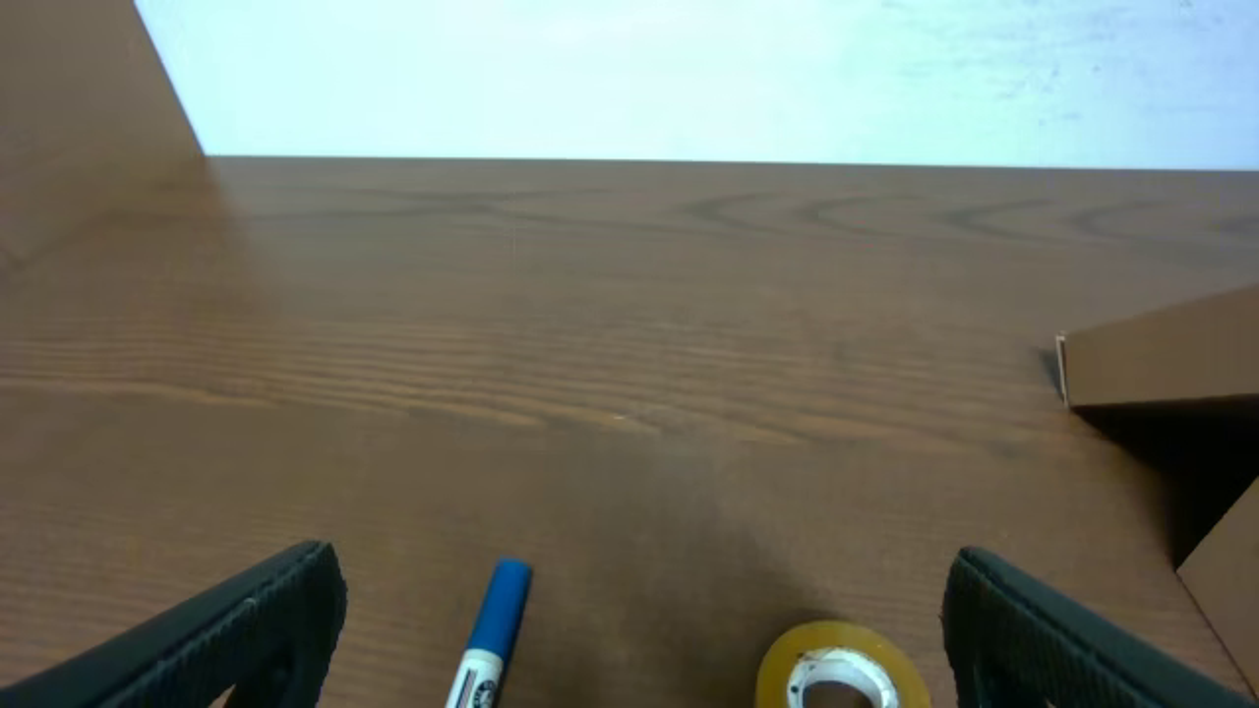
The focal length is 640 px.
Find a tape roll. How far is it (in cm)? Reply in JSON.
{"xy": [829, 649], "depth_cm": 21.9}
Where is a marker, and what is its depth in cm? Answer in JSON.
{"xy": [486, 655], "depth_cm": 22.5}
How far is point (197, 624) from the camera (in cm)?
6.9
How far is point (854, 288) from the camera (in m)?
0.419
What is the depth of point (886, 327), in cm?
38.6
